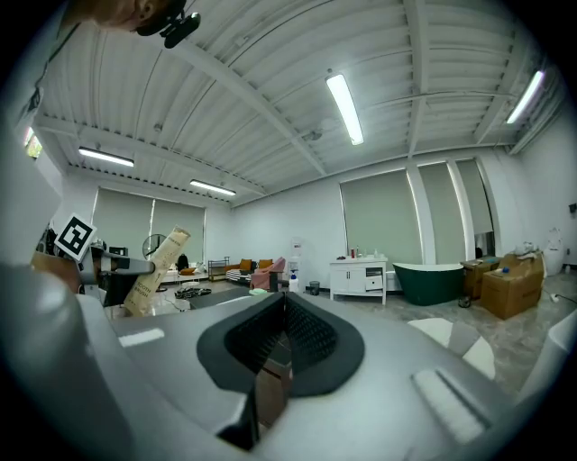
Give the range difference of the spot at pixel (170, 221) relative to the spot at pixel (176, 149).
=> 1.55 meters more distance.
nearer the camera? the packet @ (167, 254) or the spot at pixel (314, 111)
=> The packet @ (167, 254) sits closer.
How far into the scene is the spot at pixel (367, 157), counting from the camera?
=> The spot at pixel (367, 157) sits about 2.37 meters away.
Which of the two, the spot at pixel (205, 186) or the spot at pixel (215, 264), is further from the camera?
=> The spot at pixel (215, 264).
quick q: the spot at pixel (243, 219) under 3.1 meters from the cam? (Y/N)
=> N
